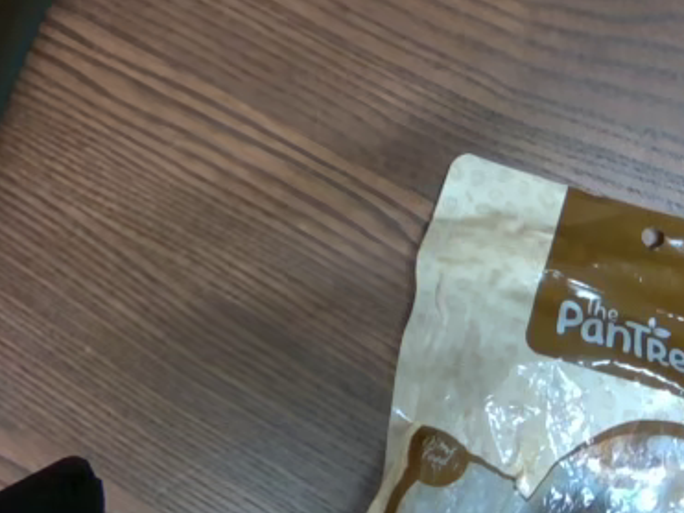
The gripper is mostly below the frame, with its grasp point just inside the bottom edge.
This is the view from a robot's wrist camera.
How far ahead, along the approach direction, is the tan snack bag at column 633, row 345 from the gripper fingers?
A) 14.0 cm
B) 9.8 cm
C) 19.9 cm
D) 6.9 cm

B) 9.8 cm

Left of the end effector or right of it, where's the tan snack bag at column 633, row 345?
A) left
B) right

B) right

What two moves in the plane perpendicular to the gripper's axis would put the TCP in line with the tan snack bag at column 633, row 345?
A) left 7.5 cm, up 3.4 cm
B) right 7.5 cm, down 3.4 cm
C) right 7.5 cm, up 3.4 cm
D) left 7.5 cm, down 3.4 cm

B) right 7.5 cm, down 3.4 cm

